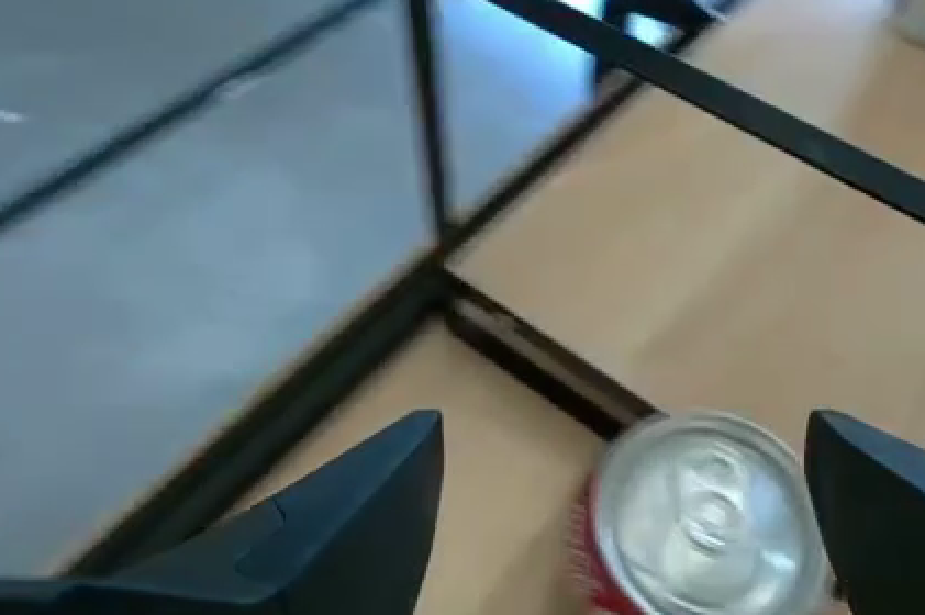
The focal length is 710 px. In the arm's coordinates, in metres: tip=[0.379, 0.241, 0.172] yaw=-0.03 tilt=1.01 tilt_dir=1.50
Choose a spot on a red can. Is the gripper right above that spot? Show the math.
Red can: at (704, 528)
Going straight down, the gripper lands at: (587, 565)
Gap right in the image ≈ 0.026 m
Gap up in the image ≈ 0.008 m
Image right, in the arm's axes = (cos(yaw), sin(yaw)) = (cos(-0.03), sin(-0.03)) = (1.000, -0.030)
Image up, in the arm's axes = (-sin(yaw), cos(yaw)) = (0.030, 1.000)
Move = gap right * image right + gap up * image up = 0.026 * (1.000, -0.030) + 0.008 * (0.030, 1.000) = (0.026, 0.007) m
Goal = tip + move = (0.379, 0.241) + (0.026, 0.007) = (0.405, 0.248) m
Distance to move = sqrt(0.026^2 + 0.007^2) = 0.027 m
Lined up (within 0.02 m)? 0.027 >= 0.02, so no
